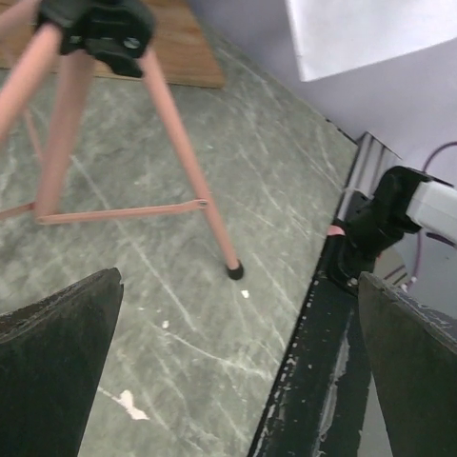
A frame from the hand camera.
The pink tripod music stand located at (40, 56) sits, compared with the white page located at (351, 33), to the left in the photo.
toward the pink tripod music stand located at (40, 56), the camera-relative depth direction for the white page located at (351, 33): closer
